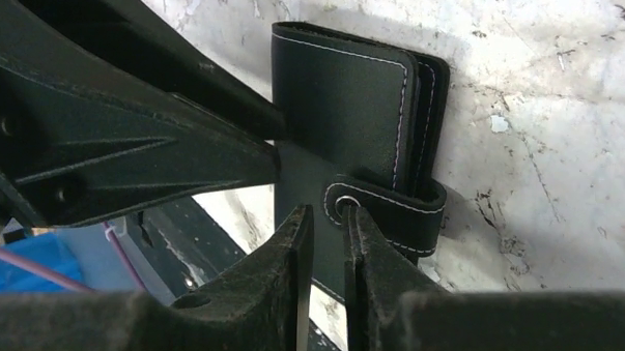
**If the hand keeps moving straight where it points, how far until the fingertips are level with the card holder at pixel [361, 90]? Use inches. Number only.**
1.2

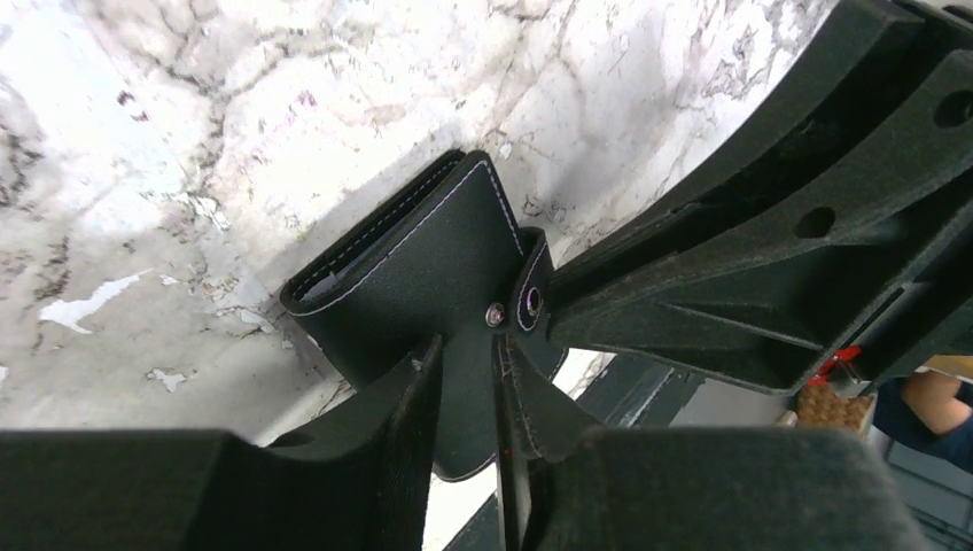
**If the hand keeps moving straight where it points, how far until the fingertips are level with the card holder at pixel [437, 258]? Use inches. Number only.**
0.8

